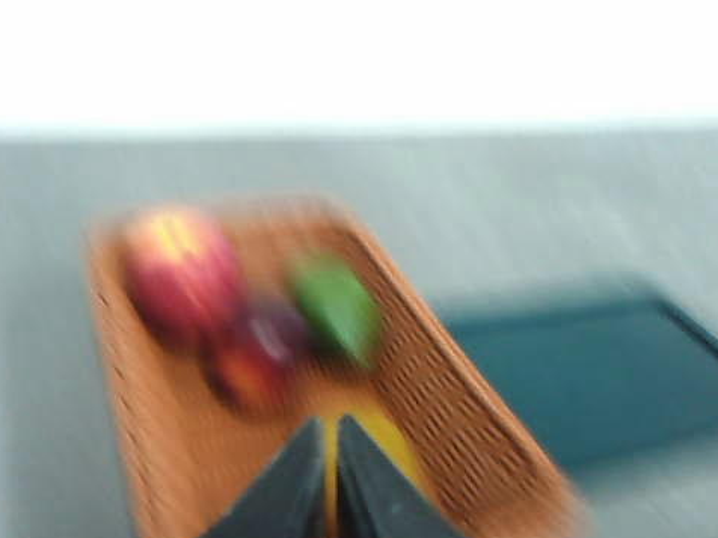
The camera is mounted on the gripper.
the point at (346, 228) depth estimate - 20 inches
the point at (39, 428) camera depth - 15 inches
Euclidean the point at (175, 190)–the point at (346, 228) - 9 inches
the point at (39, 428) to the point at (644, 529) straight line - 14 inches
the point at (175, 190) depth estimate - 26 inches
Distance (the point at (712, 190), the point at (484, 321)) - 18 inches
